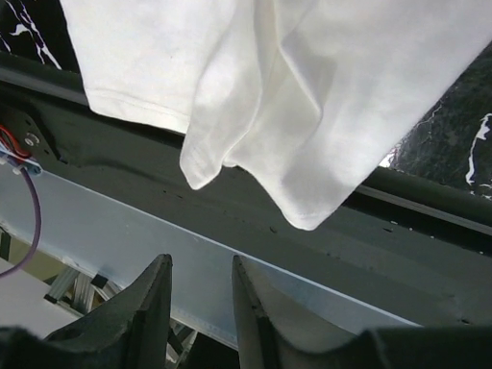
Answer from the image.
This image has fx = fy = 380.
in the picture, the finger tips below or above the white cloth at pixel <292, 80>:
Below
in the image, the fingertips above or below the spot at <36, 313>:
Above
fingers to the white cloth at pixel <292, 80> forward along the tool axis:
61 millimetres
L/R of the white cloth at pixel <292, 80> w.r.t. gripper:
Right
